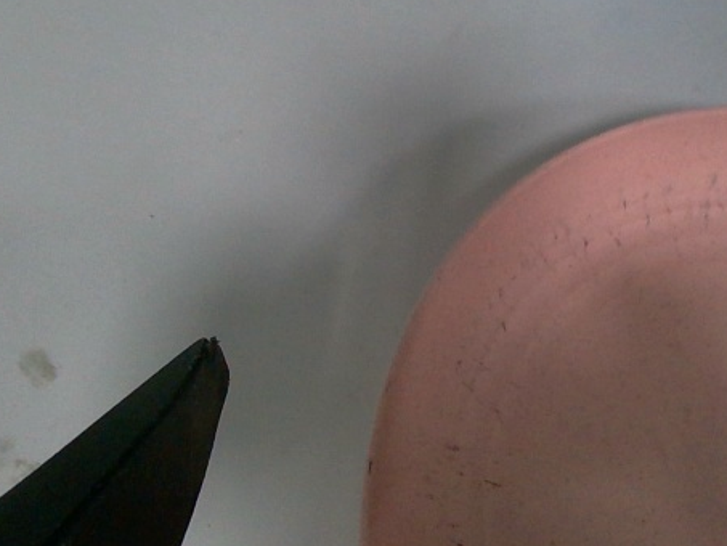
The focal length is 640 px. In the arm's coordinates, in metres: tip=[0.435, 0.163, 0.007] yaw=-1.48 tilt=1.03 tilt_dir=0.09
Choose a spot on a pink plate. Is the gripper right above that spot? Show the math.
Pink plate: pixel (562, 440)
Spot straight below the gripper: (441, 427)
Error right in the picture ≈ 0.034 m
Error up in the picture ≈ -0.001 m
Picture right, in the arm's axes = (cos(yaw), sin(yaw)) = (cos(-1.48), sin(-1.48)) = (0.091, -0.996)
Picture up, in the arm's axes = (-sin(yaw), cos(yaw)) = (0.996, 0.091)
Move = error right × picture right + error up × picture up = 0.034 × (0.091, -0.996) + (-0.001) × (0.996, 0.091) = (0.002, -0.034) m
Target = tip + move = (0.435, 0.163) + (0.002, -0.034) = (0.437, 0.129) m
Distance to move = √(0.002² + (-0.034)²) = 0.034 m
Lined up (within 0.02 m)? 0.034 ≥ 0.02, so no
